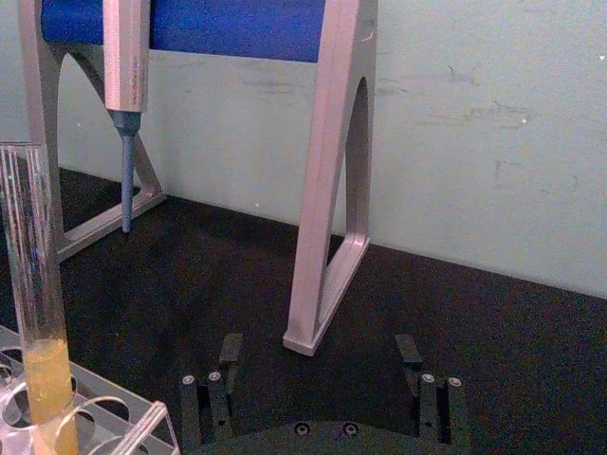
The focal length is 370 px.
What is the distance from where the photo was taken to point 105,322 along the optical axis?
0.31 m

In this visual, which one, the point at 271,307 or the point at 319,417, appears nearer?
the point at 319,417

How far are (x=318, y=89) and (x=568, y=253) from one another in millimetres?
289

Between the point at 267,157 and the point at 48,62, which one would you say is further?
the point at 267,157

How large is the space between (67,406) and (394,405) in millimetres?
196

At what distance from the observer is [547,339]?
302 millimetres

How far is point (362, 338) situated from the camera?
0.30 meters

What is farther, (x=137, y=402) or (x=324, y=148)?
(x=324, y=148)

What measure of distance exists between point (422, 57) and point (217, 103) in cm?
22.5

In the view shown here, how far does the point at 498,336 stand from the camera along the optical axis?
0.30 m

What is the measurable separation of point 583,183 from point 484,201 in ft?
0.26

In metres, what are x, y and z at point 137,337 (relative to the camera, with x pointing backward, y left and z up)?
(-0.300, 0.132, -0.089)

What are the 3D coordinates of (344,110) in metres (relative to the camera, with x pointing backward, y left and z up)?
(-0.229, -0.027, 0.072)

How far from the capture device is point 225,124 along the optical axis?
434 millimetres

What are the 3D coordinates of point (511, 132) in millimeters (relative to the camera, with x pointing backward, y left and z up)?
(-321, -183, 83)

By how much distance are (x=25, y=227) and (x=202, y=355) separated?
0.17 meters

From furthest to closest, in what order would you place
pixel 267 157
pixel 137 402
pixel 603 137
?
pixel 267 157
pixel 603 137
pixel 137 402

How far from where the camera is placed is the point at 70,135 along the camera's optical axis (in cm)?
54.8

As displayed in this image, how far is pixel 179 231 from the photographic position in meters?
0.44

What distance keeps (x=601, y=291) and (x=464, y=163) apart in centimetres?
17.9

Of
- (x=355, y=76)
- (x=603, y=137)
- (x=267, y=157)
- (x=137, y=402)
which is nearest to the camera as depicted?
(x=137, y=402)

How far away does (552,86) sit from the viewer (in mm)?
295

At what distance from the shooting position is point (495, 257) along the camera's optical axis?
37.6 cm
